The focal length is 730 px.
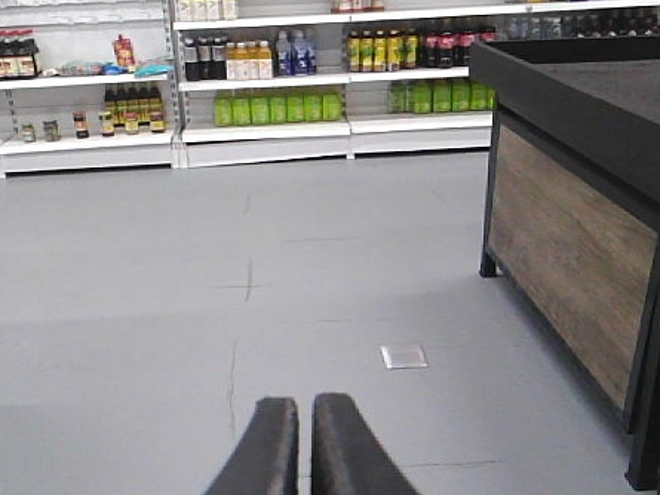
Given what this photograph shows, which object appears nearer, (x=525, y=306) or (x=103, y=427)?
(x=103, y=427)

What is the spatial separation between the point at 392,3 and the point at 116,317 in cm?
259.1

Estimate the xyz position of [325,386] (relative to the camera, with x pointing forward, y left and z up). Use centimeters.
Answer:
(189.4, 1.3, -36.0)

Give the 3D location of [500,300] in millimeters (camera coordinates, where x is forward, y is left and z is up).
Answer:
(2331, -532, -166)

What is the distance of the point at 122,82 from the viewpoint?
4017 mm

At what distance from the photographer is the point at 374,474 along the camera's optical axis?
9.0 centimetres

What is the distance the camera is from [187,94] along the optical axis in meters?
4.081

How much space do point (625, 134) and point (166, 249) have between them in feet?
6.196

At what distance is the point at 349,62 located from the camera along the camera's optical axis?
4039 mm

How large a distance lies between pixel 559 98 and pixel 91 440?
130.8 cm

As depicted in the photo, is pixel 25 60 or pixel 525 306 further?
pixel 25 60

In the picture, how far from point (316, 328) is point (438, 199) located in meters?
1.299

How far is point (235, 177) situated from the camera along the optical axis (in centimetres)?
371.1

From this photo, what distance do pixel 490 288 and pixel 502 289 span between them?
0.038 meters

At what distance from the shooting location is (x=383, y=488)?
0.087 metres

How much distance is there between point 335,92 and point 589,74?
7.126ft

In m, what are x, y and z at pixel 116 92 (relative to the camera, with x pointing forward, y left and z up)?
(4.037, 1.179, 0.855)

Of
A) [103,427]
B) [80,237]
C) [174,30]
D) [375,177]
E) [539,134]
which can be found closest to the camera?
[103,427]

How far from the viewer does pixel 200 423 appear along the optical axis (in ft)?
5.749

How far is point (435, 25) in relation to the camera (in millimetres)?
4056

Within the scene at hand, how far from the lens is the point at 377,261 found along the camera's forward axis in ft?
8.706

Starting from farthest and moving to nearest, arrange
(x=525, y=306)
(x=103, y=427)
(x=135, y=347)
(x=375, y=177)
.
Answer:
1. (x=375, y=177)
2. (x=525, y=306)
3. (x=135, y=347)
4. (x=103, y=427)

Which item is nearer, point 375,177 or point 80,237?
point 80,237
